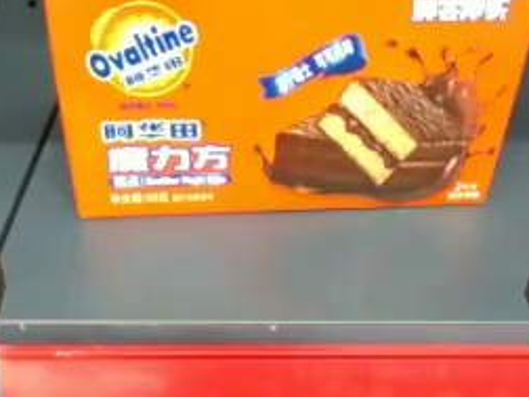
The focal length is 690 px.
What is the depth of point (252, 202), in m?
0.339
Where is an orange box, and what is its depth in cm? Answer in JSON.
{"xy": [288, 70], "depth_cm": 30.7}
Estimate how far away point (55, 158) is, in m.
0.359
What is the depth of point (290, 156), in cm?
32.9
